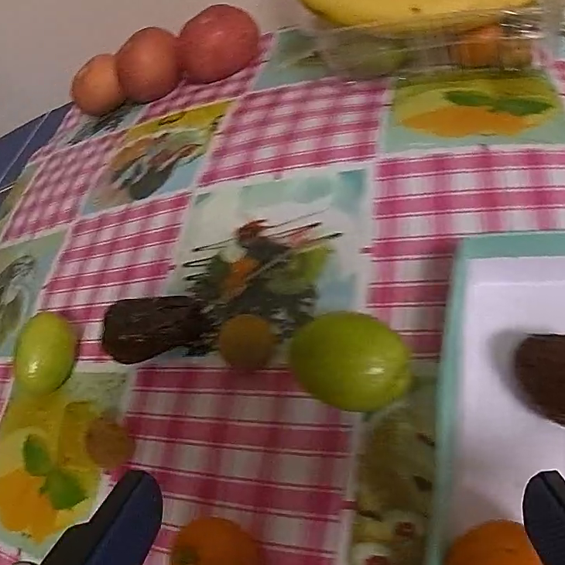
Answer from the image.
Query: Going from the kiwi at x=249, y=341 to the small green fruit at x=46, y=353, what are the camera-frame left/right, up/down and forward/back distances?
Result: Left: 5.1 inches, then down: 0.2 inches, then forward: 1.0 inches
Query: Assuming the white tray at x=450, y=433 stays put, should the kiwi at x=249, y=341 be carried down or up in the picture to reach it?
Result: Down
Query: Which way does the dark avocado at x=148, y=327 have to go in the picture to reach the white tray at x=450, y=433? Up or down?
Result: Down
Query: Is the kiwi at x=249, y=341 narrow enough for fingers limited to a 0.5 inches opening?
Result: No
